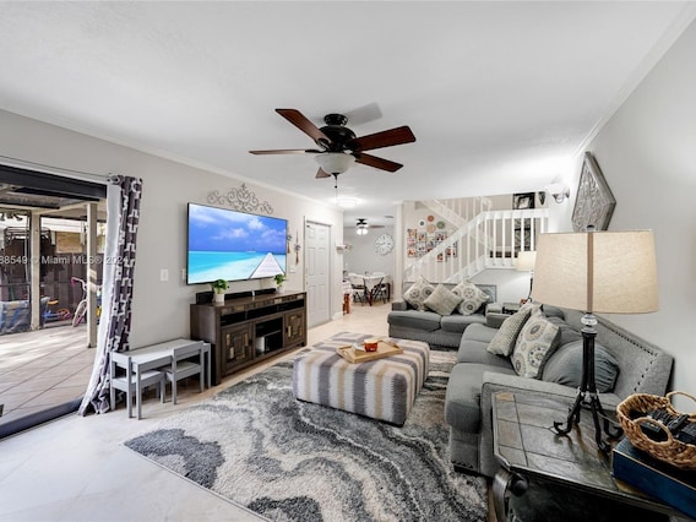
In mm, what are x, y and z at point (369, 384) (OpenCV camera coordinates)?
(178, 971, 2388)

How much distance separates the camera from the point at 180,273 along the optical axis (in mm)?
3419

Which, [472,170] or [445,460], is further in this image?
[472,170]

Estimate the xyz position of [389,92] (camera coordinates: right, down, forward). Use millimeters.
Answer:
(272, -1084, 1947)

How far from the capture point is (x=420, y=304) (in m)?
4.80

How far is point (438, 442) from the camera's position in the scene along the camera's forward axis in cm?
209

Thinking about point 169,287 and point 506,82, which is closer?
point 506,82

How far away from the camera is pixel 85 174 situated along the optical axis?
2.68 meters

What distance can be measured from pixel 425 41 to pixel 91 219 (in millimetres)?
3184

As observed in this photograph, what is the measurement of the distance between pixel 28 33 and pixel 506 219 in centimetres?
575

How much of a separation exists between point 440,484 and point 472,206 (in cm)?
568

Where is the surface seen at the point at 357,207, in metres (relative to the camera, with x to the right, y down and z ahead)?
(0.22, -1.14, 6.51)

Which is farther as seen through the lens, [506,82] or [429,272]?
[429,272]

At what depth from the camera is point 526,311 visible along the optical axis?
260 cm

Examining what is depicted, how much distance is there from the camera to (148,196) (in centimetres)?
312

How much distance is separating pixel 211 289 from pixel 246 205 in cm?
123

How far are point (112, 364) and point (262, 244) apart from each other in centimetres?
214

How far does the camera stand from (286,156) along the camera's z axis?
10.4 feet

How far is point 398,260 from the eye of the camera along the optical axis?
19.2 ft

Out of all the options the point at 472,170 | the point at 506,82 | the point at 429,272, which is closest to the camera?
the point at 506,82

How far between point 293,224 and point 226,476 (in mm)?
3733

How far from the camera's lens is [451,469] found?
1827mm

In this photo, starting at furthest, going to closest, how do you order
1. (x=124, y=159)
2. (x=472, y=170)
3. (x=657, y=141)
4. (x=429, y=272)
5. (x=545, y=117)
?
(x=429, y=272), (x=472, y=170), (x=124, y=159), (x=545, y=117), (x=657, y=141)
